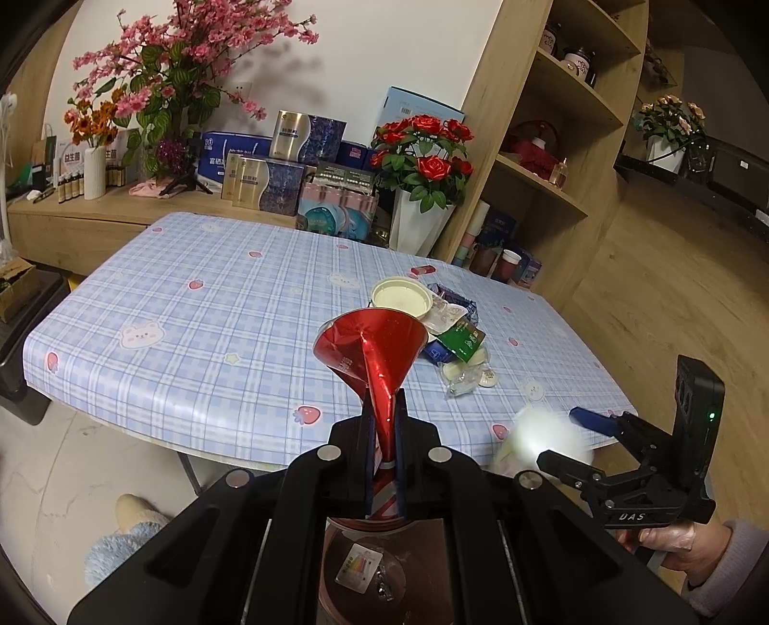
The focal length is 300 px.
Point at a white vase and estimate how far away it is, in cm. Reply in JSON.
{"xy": [415, 231], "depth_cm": 80.0}
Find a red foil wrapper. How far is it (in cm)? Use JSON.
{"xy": [369, 348], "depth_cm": 11.7}
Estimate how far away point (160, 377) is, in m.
0.261
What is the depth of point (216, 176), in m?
0.834
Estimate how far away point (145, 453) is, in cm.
53.6
